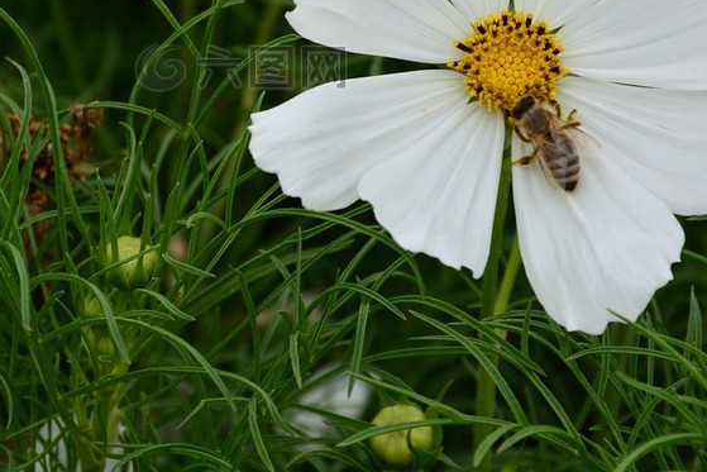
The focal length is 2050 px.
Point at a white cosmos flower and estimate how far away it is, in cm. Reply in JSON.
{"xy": [577, 3], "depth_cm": 27.1}
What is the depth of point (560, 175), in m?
0.26
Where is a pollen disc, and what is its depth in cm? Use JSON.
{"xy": [510, 60], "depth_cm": 26.6}
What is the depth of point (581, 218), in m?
0.26
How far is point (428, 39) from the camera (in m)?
0.27
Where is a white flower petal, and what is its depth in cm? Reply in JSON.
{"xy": [392, 158], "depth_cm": 25.8}
